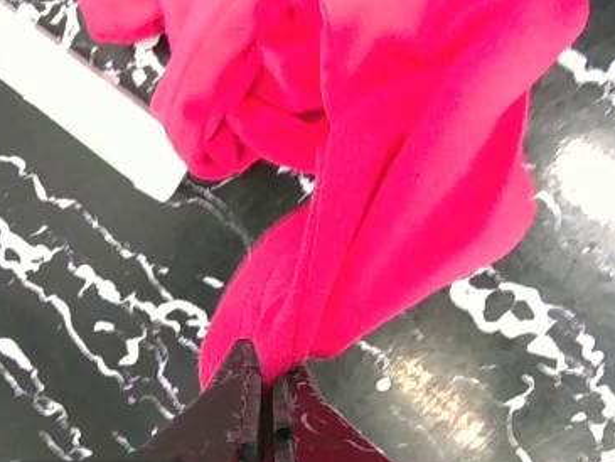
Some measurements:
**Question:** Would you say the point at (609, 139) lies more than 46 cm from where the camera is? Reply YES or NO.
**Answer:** NO.

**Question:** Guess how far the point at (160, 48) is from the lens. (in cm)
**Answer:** Somewhere near 32.2 cm.

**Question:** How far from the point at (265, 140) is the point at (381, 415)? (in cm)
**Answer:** Around 13.5 cm, point to point.

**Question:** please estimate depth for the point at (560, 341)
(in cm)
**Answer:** That's 27.7 cm.

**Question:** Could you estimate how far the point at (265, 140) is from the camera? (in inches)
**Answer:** Around 10.8 in.

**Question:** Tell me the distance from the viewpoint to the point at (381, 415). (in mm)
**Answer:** Looks like 300 mm.

